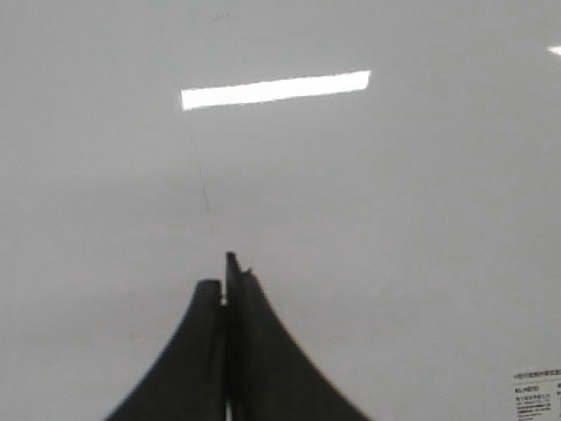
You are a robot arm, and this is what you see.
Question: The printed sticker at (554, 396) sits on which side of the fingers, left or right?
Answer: right

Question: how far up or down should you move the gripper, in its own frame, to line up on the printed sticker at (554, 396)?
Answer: down 15.5 centimetres

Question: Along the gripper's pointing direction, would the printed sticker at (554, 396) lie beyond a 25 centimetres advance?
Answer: no

